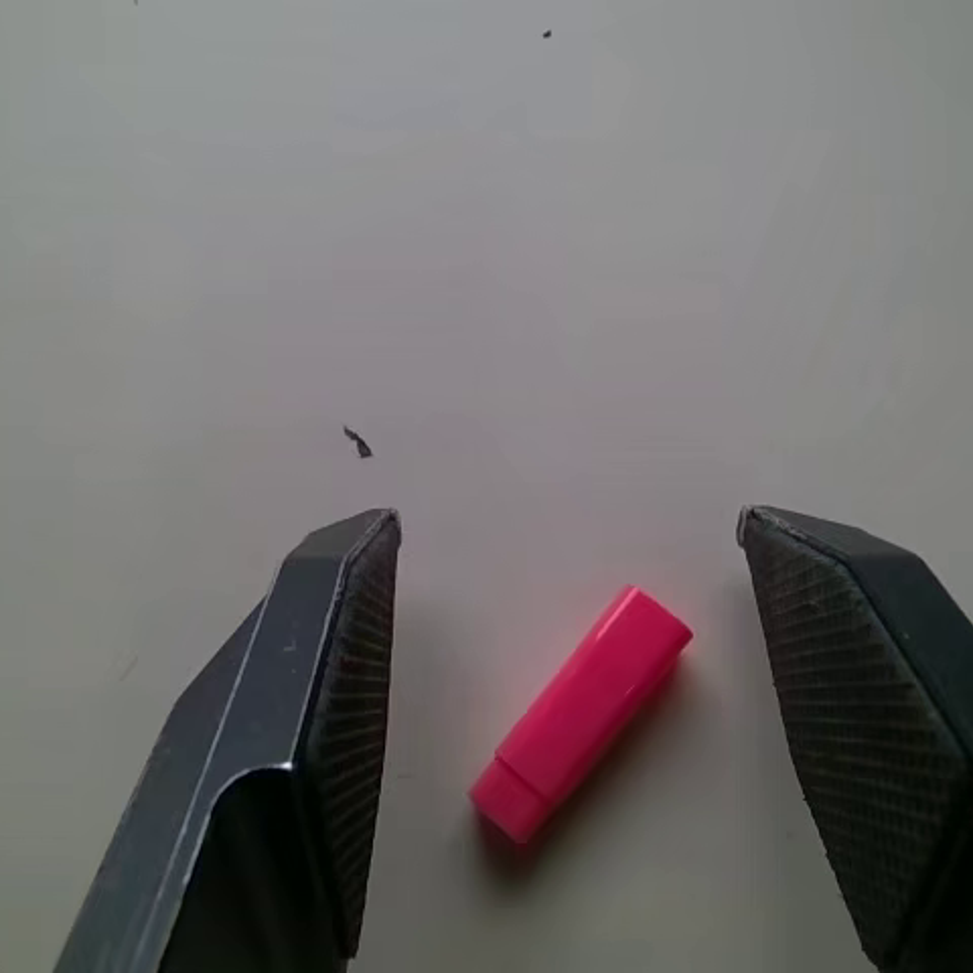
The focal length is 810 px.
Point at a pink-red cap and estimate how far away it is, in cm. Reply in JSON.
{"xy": [582, 710], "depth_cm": 10.2}
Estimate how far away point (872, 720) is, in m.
0.069
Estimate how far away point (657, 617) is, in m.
0.105
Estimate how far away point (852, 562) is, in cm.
7.5
